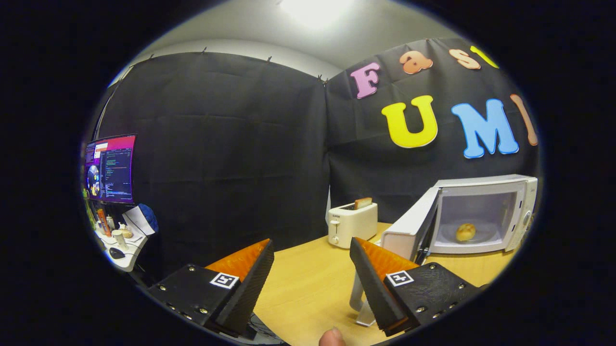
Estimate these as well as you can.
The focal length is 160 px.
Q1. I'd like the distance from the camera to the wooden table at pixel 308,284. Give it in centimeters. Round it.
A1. About 32 cm.

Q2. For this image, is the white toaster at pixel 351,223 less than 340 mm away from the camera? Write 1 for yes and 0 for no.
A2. 0

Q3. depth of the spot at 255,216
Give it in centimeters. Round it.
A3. Roughly 77 cm from the viewpoint.

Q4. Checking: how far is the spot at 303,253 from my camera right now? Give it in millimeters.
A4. 514 mm from the camera.

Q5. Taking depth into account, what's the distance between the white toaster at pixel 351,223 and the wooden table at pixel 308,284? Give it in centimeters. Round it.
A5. approx 26 cm

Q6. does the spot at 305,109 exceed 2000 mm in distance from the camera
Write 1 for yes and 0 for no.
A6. 0

